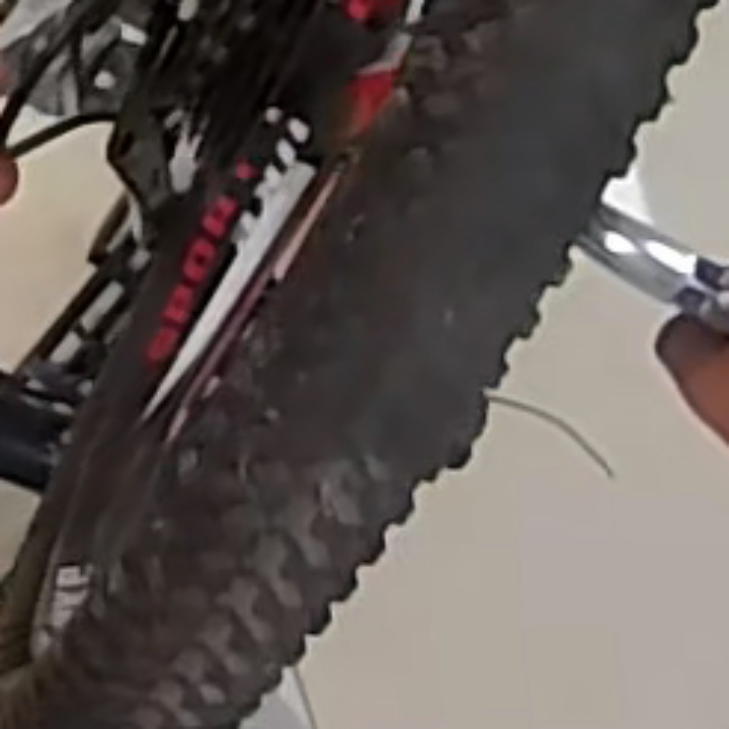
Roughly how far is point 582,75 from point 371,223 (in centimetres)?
4.6

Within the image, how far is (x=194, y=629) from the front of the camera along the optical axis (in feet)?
1.163

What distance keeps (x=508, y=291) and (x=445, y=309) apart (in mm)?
12

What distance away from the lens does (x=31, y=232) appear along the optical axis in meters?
1.612

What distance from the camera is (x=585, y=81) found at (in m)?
0.309

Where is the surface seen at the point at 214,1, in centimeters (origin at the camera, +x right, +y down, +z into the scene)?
(-4.6, -11.2, 52.2)

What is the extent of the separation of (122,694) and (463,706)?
127.7 centimetres

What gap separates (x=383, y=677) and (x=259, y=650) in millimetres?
1301

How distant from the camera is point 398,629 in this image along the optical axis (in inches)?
64.61

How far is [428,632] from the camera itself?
5.349ft

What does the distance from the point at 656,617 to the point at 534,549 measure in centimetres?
12.7

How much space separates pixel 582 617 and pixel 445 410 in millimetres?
1297

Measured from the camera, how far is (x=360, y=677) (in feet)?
5.355

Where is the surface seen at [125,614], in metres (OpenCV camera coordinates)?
(-0.052, 0.055, 0.363)

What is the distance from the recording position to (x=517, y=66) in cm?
30.9

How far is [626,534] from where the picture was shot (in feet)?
5.173

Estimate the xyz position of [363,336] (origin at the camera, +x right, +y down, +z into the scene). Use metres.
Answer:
(0.000, -0.005, 0.319)

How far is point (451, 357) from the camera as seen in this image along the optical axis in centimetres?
32.1
